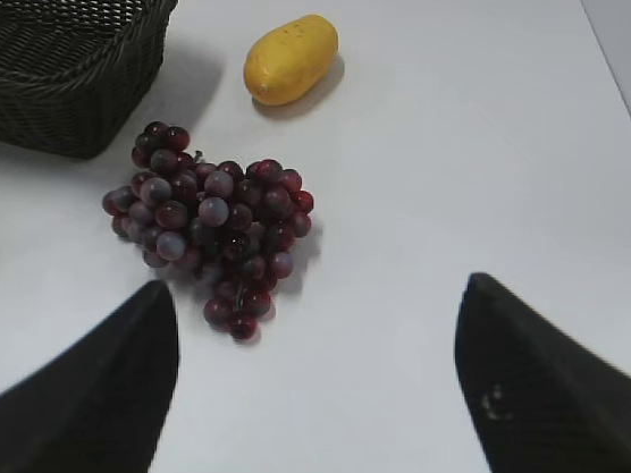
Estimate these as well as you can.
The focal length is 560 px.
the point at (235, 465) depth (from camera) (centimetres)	32
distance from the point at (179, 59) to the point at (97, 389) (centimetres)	48
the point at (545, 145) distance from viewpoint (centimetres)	45
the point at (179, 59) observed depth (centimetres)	51
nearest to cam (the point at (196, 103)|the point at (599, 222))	point at (599, 222)
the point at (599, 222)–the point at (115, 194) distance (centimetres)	34
